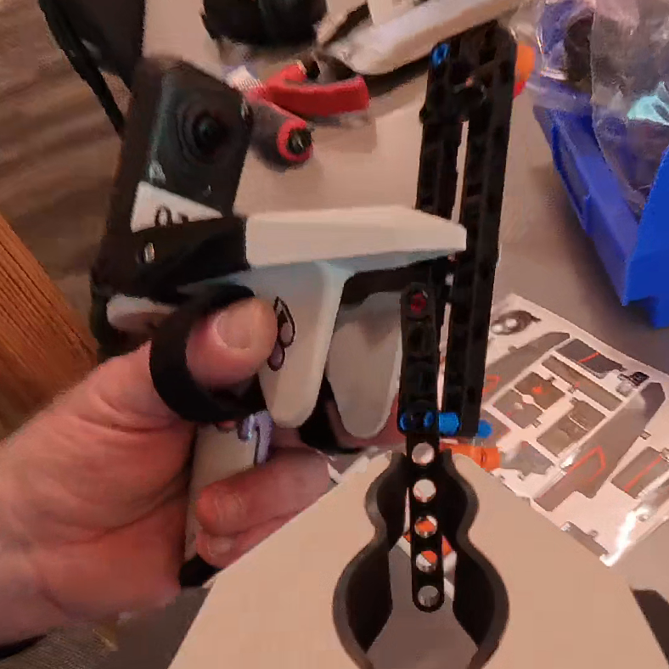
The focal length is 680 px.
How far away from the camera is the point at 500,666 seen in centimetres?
7.2

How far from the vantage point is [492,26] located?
0.194 m

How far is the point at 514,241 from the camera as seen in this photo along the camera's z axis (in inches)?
17.34

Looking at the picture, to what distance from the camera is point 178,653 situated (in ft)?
0.259
